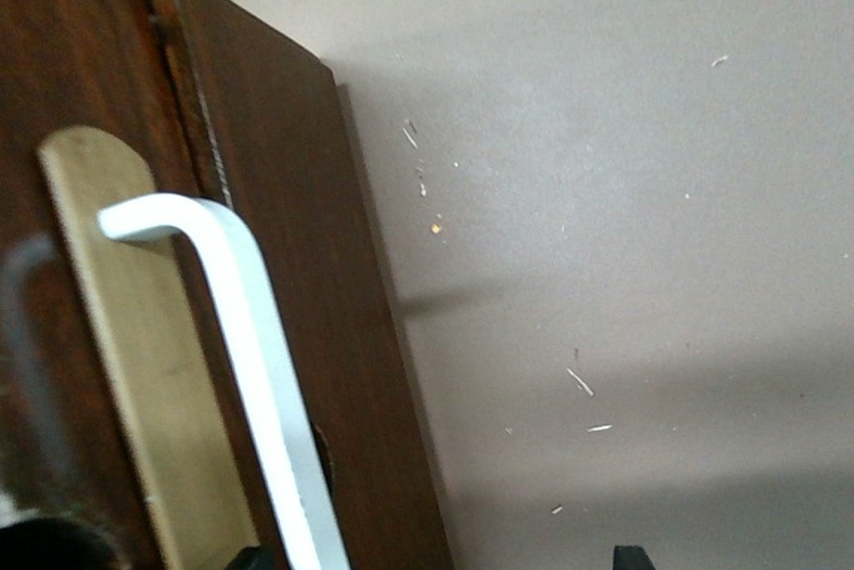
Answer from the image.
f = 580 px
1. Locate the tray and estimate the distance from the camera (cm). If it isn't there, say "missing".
missing
